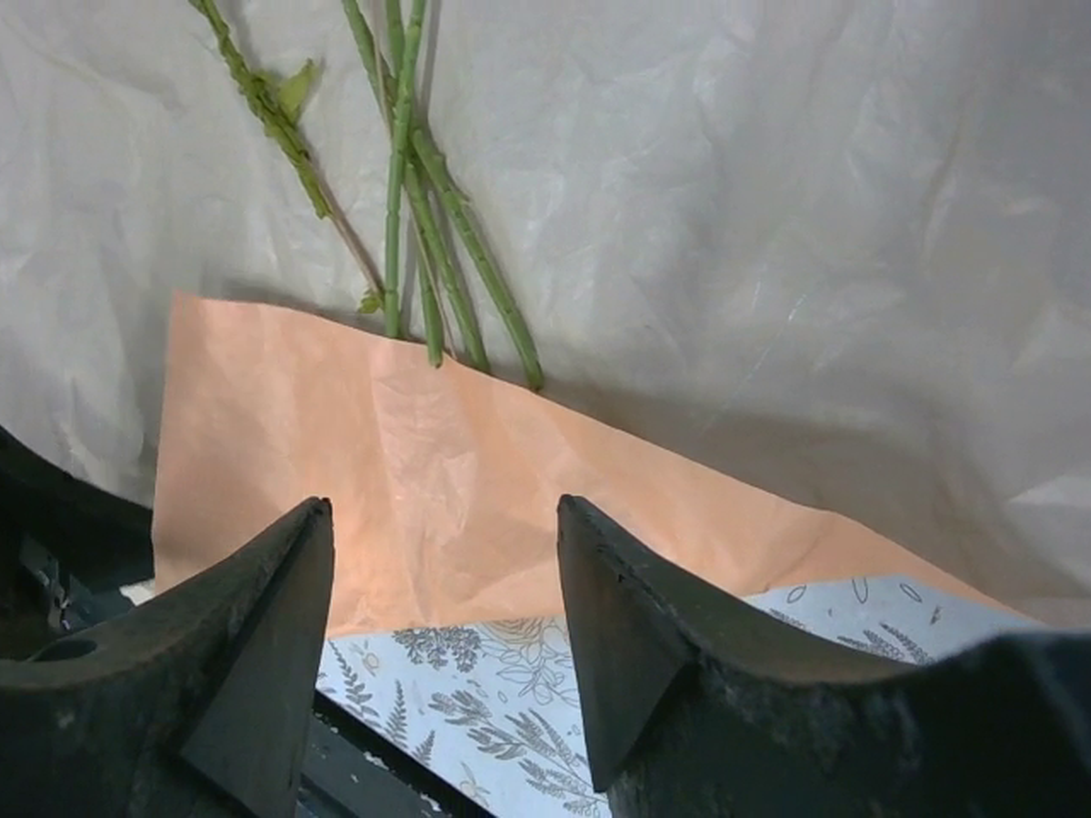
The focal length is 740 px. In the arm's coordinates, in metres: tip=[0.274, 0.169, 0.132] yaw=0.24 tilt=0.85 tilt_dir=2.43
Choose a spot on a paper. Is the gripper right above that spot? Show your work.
Paper: pixel (820, 200)
Going straight down, the gripper lands at: (653, 401)
Error right in the picture ≈ 0.047 m
Error up in the picture ≈ 0.065 m
Picture right, in the arm's axes = (cos(yaw), sin(yaw)) = (cos(0.24), sin(0.24)) = (0.971, 0.238)
Picture up, in the arm's axes = (-sin(yaw), cos(yaw)) = (-0.238, 0.971)
Move = error right · picture right + error up · picture up = 0.047 · (0.971, 0.238) + 0.065 · (-0.238, 0.971) = (0.030, 0.074) m
New position = tip + move = (0.274, 0.169) + (0.030, 0.074) = (0.304, 0.243) m
Length of the move = √(0.030² + 0.074²) = 0.080 m
Lined up (within 0.02 m)? 0.080 ≥ 0.02, so no
